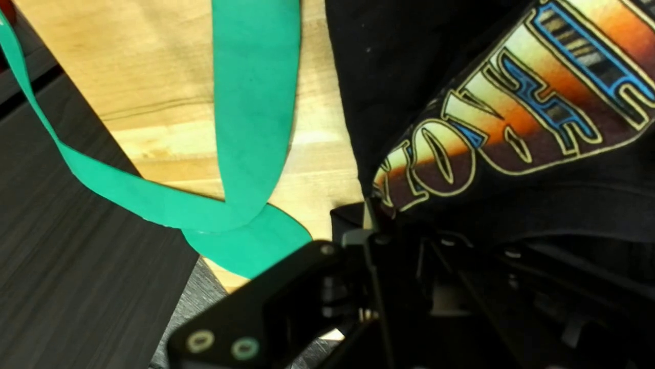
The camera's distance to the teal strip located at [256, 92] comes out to 23 cm.
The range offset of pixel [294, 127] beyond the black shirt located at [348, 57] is 5 cm.
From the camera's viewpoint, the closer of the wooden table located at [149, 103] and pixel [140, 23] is pixel [140, 23].
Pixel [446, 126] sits 15 cm from the camera.
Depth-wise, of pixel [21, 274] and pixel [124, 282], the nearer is pixel [21, 274].
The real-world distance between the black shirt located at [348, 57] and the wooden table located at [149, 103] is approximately 15 cm.
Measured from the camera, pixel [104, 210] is 56 cm away.
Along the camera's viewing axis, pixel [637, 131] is 11 cm out.
